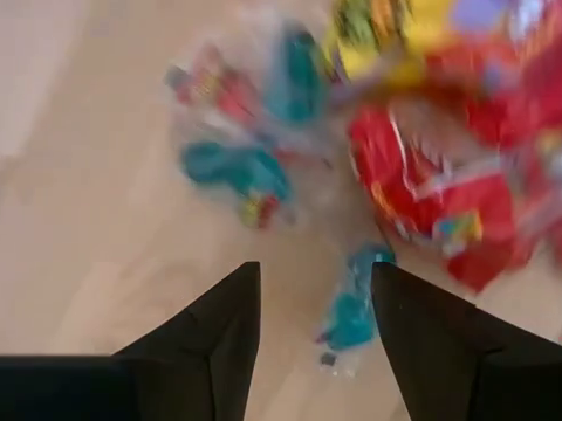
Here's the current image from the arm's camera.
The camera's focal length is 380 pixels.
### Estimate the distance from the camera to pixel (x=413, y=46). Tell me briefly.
Close to 12.8 cm.

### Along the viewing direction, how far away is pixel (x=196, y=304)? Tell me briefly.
Looks like 7.8 cm.

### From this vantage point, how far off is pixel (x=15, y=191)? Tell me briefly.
15.7 cm.

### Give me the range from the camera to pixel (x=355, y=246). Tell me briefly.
Looks like 15.7 cm.

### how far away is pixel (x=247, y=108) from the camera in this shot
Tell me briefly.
15.7 cm or so.

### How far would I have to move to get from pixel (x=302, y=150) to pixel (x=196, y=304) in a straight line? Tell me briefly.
Roughly 9.5 cm in a straight line.

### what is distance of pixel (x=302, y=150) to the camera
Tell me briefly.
Depth: 15.7 cm.

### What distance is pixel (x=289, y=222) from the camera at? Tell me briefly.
About 15.7 cm.

